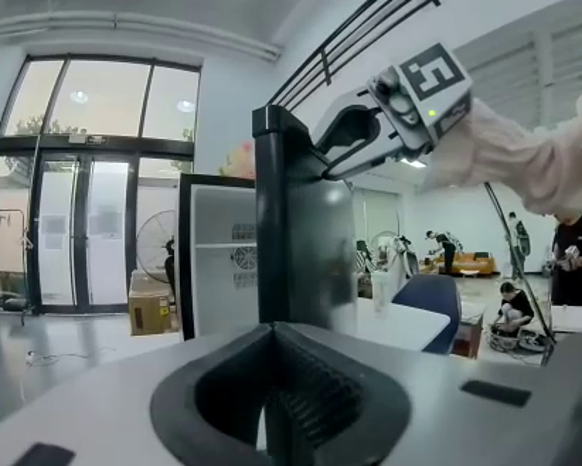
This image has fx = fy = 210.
- In the actual world, the spot at pixel [140, 327] is how far from the spot at pixel [160, 67]? (in feet)
- 14.6 feet
- In the actual world, the spot at pixel [101, 64] is how far from the spot at pixel [156, 183]? (in feet)
- 8.6 feet
- In the actual world, the spot at pixel [441, 95] is how far from the spot at pixel [336, 60]? (in feet)
- 10.2 feet
- Camera-to-spot at pixel [94, 186] range? (in feet)
- 8.1 feet
- Let me know the depth of the spot at pixel [140, 327]. (in feet)
- 6.9 feet
- how far away is the spot at pixel [441, 95] from the camera in this shot
(in feet)
- 0.5 feet
- distance from camera to the spot at pixel [336, 60]? (in feet)
- 7.7 feet
